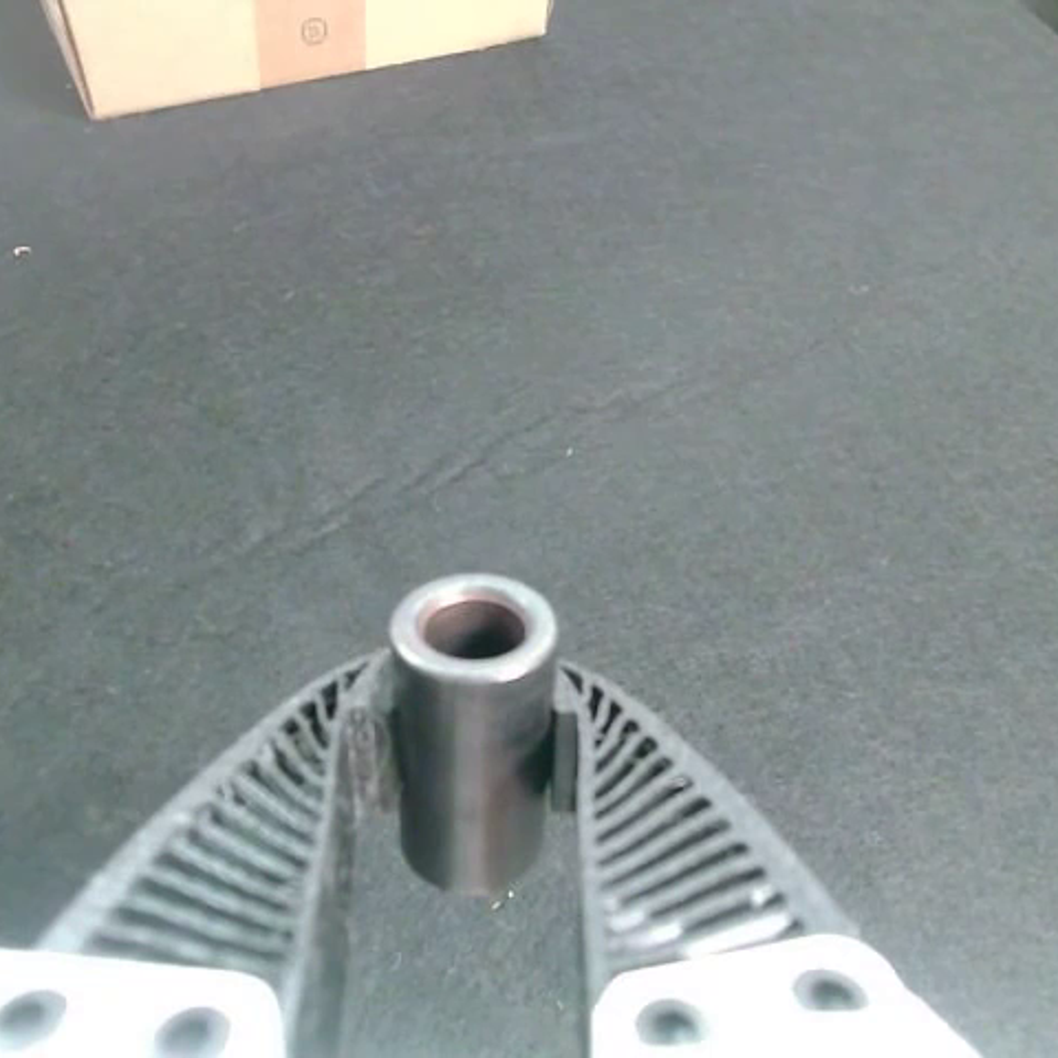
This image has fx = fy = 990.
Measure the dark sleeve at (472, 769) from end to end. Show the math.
Actual span ≈ 4.3 cm
Opposite edges: (472, 574), (472, 893)
Span in the image = 893 - 574 = 319 px
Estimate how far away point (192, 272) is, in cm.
32.7
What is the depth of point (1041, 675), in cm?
27.8
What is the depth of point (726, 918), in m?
0.09
